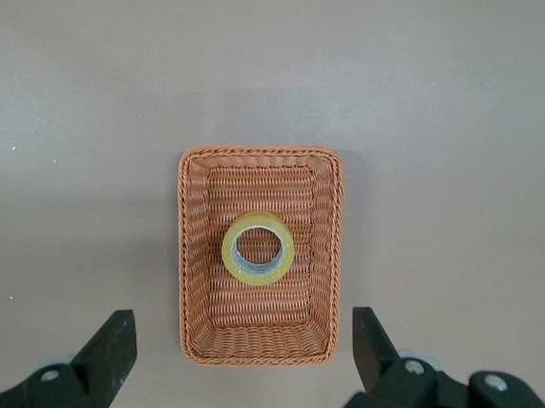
What is the distance between the camera and the basket? -> It's roughly 24.7 in from the lens.
Let me know whether the tape exceeds 2.1 in in width. -> yes
How wide must the gripper open to fit around the basket? -> It measures about 9.6 in.
How far is the basket @ x=235, y=322 from the tape @ x=248, y=272? -> Best guess: 4.4 in.
